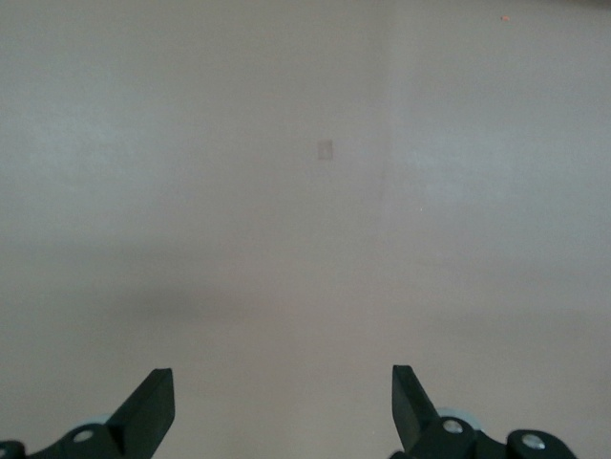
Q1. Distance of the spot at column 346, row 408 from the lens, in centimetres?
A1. 61.9 centimetres

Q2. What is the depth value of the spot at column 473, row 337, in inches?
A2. 24.0 inches

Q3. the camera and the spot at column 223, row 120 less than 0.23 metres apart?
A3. No

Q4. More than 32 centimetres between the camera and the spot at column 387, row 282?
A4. Yes

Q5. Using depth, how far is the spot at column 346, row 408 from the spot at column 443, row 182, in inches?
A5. 15.9 inches

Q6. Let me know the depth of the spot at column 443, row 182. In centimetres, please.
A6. 57.6 centimetres

